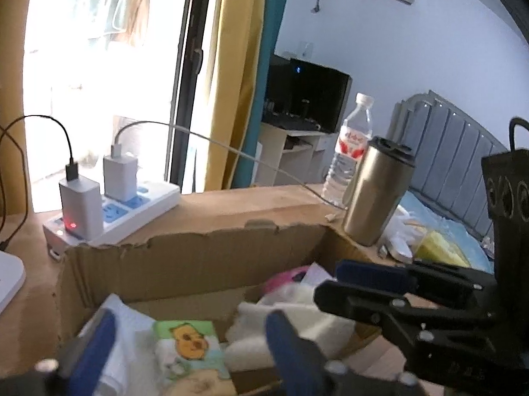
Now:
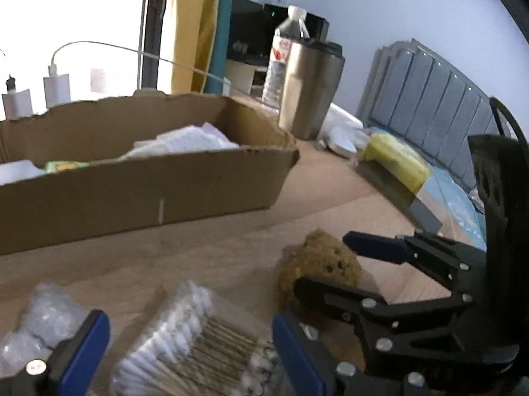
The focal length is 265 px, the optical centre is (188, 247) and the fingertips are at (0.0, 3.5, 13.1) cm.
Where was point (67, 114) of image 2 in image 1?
[168, 247]
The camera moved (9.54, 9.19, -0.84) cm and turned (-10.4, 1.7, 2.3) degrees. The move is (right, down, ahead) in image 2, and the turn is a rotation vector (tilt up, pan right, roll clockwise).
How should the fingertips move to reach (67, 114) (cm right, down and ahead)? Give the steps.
Same point in image 1: (168, 247)
Lens distortion: too large to triangulate
Estimated depth ~ 21.3 cm
Right of the camera ~ -11.7 cm
Down from the camera ~ -12.8 cm
From the fingertips = (right, down, depth) - fingertips = (-11.7, -12.8, 21.3) - (0.0, 3.5, 13.1) = (-11.7, -16.3, 8.2) cm
If I closed now, would that point be between the fingertips? no
